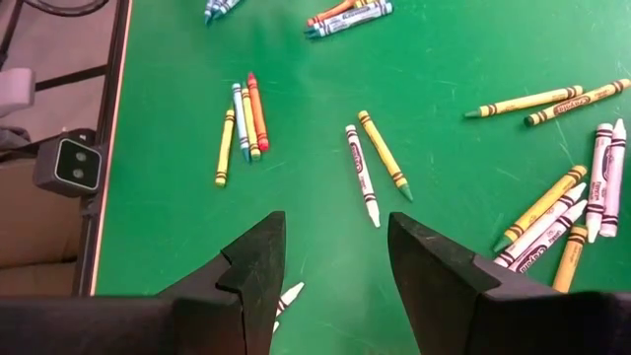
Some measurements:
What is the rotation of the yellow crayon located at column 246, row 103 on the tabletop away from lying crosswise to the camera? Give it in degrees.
77
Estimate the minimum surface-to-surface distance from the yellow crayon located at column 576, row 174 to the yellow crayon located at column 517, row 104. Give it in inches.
2.3
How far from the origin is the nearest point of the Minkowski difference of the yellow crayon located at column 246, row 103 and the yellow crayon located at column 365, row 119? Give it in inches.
3.7
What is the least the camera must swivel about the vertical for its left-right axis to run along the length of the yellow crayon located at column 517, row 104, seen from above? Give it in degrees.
8
